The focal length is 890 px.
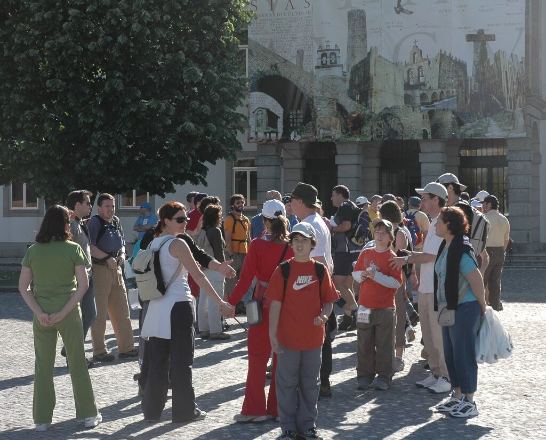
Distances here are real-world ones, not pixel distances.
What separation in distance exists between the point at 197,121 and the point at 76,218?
1373 cm

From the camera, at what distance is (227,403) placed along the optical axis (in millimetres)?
8133

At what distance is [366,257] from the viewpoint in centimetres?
899

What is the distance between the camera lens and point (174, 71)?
2331 cm

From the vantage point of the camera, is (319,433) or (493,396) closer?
(319,433)

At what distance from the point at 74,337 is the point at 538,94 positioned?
27.2 m

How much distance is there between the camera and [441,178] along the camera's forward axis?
30.8ft

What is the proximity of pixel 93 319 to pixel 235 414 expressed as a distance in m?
2.83

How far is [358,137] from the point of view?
30438 millimetres

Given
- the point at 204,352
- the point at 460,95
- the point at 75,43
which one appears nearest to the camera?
the point at 204,352

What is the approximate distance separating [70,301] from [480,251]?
4024 millimetres

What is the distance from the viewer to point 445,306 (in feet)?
25.1

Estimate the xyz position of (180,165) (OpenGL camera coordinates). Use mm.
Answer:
(-2426, 1433, -23312)

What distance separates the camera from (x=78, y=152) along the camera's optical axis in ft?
74.7

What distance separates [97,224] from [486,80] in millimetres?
20923

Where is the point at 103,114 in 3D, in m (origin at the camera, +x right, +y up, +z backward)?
(-4.26, 2.64, -22.28)

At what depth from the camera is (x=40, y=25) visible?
2197 centimetres

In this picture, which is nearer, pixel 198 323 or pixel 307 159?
pixel 198 323

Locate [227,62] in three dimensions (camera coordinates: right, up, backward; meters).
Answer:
(-1.23, 4.31, -24.33)

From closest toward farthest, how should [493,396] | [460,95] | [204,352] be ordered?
[493,396] → [204,352] → [460,95]

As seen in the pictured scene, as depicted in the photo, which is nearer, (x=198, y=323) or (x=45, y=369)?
(x=45, y=369)

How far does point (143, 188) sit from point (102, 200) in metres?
13.3

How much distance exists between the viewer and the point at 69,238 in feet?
24.3
